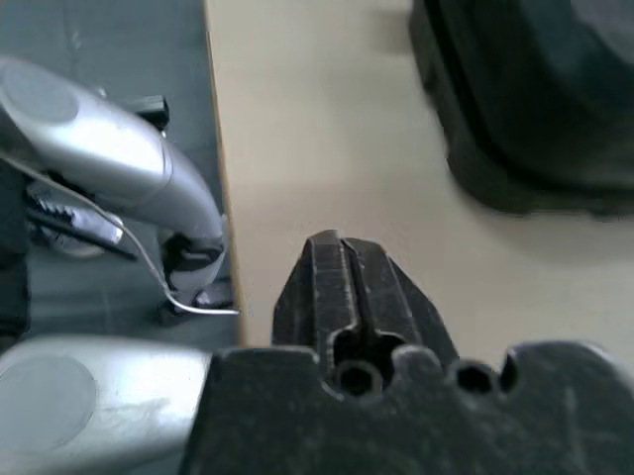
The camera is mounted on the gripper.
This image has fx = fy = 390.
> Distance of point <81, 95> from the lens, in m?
I'd estimate 0.370 m.
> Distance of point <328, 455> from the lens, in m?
I'd estimate 0.047 m.
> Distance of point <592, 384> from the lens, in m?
I'd estimate 0.054 m.
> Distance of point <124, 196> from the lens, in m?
I'd estimate 0.408 m.
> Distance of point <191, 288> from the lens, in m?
I'd estimate 0.670 m.
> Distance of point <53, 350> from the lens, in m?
I'd estimate 0.263 m.
